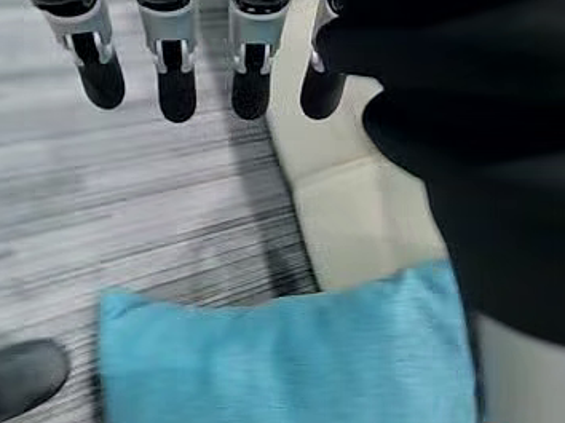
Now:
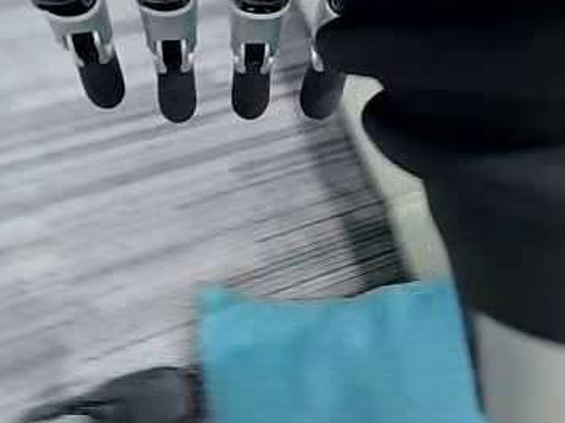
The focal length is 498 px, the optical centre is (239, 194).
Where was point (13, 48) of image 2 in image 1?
out of view
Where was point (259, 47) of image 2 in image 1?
on the gripper
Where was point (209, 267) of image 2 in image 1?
hidden
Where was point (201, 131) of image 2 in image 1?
out of view
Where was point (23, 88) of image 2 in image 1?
out of view
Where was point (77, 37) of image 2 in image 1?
on the gripper
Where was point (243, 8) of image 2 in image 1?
on the gripper
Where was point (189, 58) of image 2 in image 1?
on the gripper
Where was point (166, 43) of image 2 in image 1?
on the gripper
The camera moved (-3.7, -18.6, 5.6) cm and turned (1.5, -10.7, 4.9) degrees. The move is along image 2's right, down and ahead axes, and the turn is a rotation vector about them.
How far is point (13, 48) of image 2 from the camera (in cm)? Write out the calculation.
Match in image 1: out of view, so can't triangulate
Depth by eye: about 65.1 cm
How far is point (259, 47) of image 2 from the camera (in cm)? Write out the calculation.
Match in image 1: it moves with the camera, so can't triangulate
Depth by eye: about 17.5 cm
